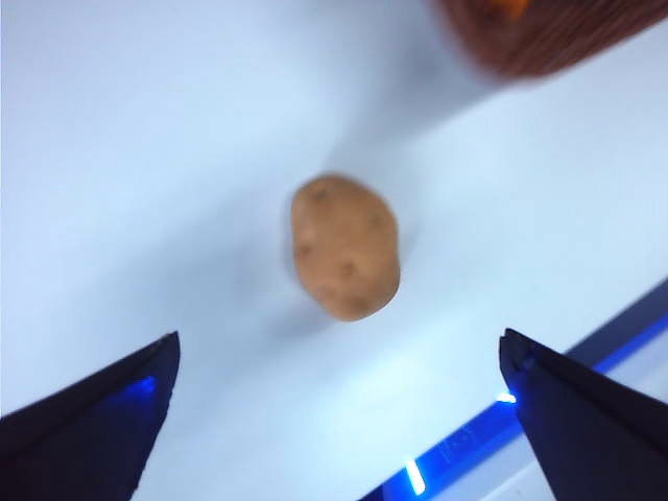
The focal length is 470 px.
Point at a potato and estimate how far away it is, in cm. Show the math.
Position in the image: (344, 245)
Opposite edges: (291, 250), (397, 244)
Size in pixels = √((397 − 291)² + (250 − 244)²) = 106 px
Actual size ≈ 6.1 cm
Distance = focal length × actual size ÷ size in pixels = 470 × 6.1 ÷ 106 = 27.0 cm
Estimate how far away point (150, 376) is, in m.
0.096
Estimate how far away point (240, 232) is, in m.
0.325
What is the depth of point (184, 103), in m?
0.337
